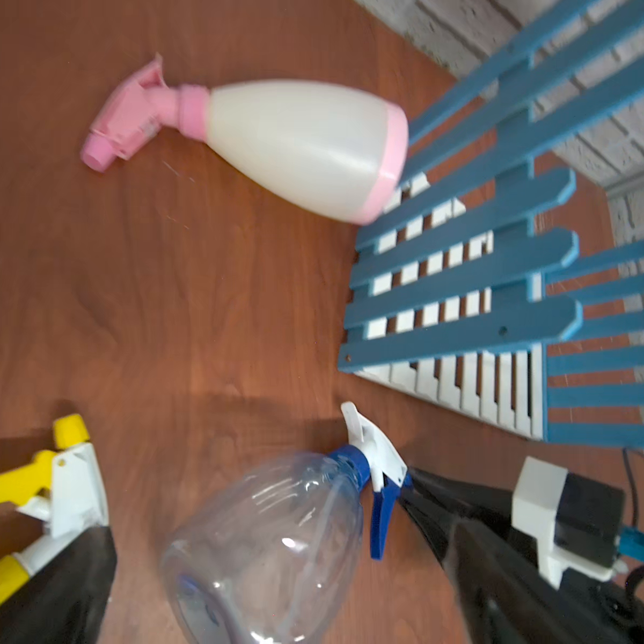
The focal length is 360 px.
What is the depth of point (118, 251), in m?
0.23
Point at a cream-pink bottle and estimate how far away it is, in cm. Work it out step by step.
Position in the image: (317, 139)
Edges: (105, 105), (402, 166)
Apparent size = √((402 - 105)² + (166 - 105)²) = 303 px
Actual size ≈ 19.8 cm
Distance from the camera = focal length × actual size / apparent size = 360 × 19.8 / 303 = 23.5 cm
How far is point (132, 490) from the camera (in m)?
0.21
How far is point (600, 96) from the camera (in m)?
0.18
